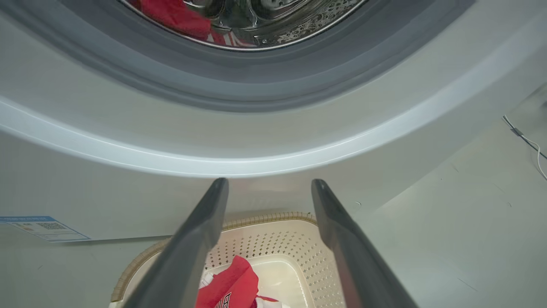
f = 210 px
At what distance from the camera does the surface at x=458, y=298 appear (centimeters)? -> 43.6 centimeters
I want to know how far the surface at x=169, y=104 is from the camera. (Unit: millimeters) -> 174 millimeters
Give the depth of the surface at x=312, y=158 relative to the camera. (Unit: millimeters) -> 247 millimeters
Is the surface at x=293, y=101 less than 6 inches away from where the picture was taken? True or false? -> false
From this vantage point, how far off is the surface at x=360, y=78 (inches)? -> 7.3 inches
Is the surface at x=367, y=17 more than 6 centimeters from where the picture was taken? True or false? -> true
